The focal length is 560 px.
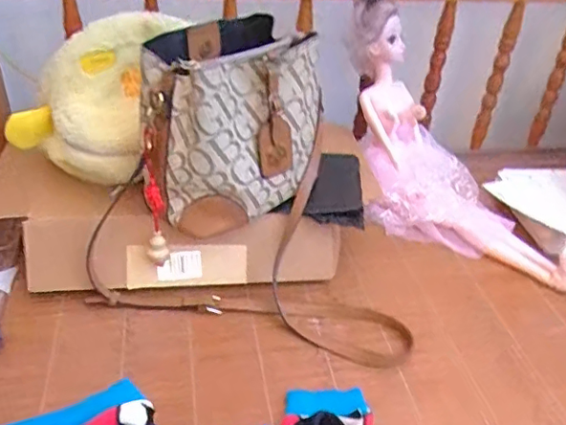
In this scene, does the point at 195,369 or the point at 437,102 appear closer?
the point at 195,369

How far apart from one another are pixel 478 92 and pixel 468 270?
1.189 ft

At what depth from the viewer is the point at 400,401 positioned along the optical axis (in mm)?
558

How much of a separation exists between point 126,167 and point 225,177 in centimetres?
14.2

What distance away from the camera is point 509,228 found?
782 millimetres

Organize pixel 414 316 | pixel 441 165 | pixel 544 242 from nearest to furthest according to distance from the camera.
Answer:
pixel 414 316 → pixel 544 242 → pixel 441 165

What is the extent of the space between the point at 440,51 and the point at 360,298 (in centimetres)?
44.7

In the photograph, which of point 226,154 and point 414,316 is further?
point 414,316

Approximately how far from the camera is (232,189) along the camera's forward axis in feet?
1.996

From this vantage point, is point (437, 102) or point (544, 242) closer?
point (544, 242)

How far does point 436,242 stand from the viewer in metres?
0.786

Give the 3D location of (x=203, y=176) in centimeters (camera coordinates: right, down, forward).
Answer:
(-8.5, -3.7, 59.3)

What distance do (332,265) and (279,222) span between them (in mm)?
91

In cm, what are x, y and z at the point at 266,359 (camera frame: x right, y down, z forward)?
(-1.8, 15.7, 59.1)

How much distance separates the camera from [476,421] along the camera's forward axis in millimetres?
542

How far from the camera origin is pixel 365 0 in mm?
799

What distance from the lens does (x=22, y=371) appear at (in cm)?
56.1

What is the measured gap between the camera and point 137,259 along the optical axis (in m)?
0.643

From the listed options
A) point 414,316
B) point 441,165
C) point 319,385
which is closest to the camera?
point 319,385

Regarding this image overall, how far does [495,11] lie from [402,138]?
0.251 m

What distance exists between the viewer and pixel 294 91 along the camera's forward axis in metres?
0.617

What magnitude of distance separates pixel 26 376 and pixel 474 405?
1.490ft

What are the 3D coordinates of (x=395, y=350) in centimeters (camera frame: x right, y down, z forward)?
(12.3, 15.2, 61.4)
